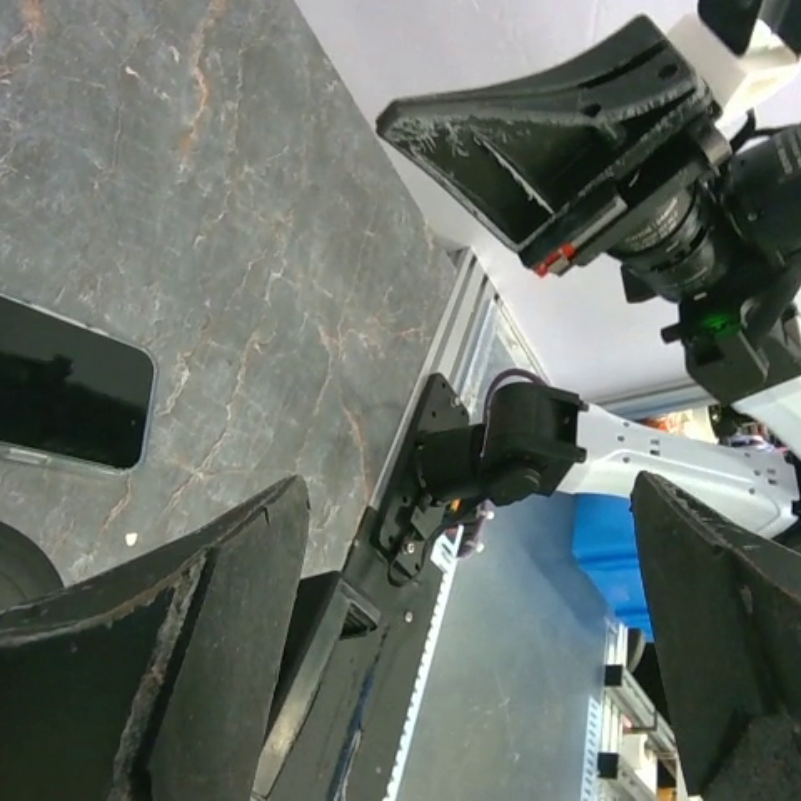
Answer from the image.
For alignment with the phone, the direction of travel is left.
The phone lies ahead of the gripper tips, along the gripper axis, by 12.4 cm.
